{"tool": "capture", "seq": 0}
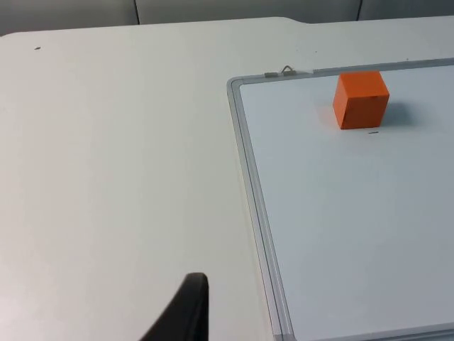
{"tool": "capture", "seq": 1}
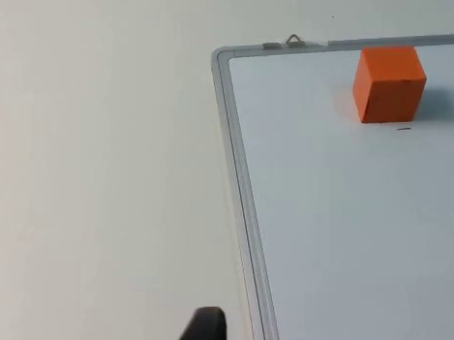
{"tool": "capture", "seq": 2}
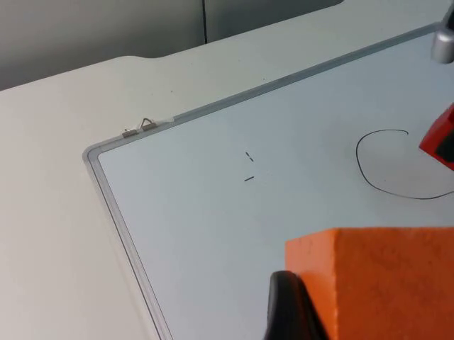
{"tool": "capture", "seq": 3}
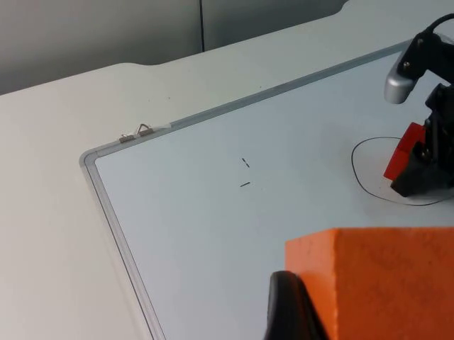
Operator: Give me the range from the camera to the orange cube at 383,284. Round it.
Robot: 9 cm
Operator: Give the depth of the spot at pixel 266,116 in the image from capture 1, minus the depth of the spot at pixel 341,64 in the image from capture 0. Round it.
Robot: -9 cm
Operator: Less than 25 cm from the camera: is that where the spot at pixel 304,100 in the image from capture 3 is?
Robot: nope
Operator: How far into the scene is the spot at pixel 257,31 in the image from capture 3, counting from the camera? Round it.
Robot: 81 cm
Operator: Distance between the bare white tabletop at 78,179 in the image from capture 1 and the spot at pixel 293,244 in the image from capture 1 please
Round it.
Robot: 19 cm
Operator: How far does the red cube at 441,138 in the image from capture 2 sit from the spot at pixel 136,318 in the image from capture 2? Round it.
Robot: 35 cm
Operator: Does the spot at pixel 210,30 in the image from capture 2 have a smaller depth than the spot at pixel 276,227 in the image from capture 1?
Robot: nope
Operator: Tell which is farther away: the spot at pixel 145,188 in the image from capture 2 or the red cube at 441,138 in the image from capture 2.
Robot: the spot at pixel 145,188 in the image from capture 2
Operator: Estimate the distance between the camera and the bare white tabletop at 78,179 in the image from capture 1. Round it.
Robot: 51 cm
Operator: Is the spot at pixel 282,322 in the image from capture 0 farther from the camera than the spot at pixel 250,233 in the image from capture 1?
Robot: nope
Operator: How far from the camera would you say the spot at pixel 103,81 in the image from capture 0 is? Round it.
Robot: 64 cm
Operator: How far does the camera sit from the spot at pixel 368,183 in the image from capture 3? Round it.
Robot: 51 cm
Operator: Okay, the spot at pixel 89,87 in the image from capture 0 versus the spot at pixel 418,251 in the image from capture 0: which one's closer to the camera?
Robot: the spot at pixel 418,251 in the image from capture 0
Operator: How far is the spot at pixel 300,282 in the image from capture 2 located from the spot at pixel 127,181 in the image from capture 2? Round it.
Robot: 43 cm
